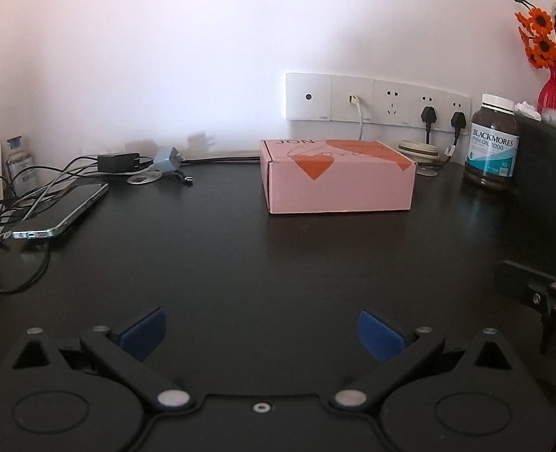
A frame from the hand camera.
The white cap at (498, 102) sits 386 mm from the camera.
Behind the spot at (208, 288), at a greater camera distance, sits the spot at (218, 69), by 272 mm.
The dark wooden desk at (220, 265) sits 243 mm from the camera.
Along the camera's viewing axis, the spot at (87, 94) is 466 mm out.
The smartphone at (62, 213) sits 300 mm from the camera.
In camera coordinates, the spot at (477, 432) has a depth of 39 mm.
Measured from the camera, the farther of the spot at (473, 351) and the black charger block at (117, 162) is the black charger block at (117, 162).
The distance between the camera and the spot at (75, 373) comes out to 56 mm.
